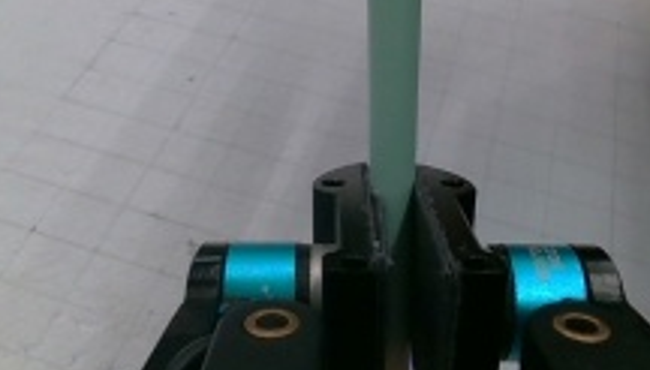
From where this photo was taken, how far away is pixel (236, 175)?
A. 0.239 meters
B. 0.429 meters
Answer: A.
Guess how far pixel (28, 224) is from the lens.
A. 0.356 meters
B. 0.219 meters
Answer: B.
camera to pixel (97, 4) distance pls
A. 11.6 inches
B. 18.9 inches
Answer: A.
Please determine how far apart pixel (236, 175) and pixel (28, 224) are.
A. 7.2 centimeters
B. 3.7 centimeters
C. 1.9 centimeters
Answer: A.
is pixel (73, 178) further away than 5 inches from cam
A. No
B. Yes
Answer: B.
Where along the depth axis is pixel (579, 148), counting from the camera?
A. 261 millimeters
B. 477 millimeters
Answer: A.
